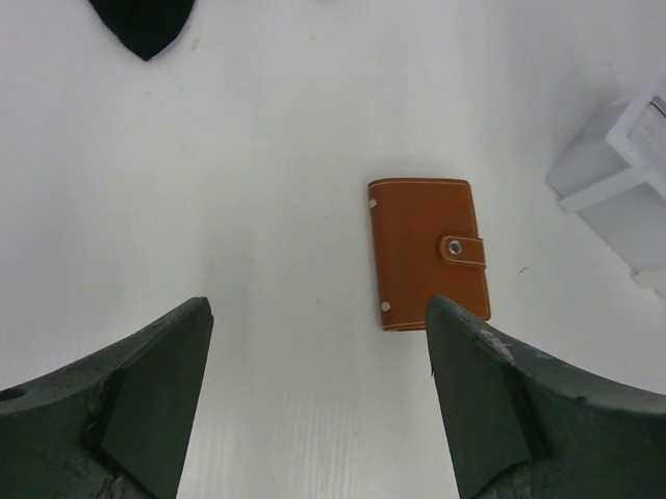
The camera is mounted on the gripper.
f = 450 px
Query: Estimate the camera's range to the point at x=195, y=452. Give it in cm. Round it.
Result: 26 centimeters.
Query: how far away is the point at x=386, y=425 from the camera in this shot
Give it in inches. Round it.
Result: 11 inches.
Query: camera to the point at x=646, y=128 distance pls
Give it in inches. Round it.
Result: 14 inches.
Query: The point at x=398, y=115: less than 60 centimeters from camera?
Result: Yes.
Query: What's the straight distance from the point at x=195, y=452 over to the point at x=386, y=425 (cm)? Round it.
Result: 12 centimeters.
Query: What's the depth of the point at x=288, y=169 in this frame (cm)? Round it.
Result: 32 centimeters.
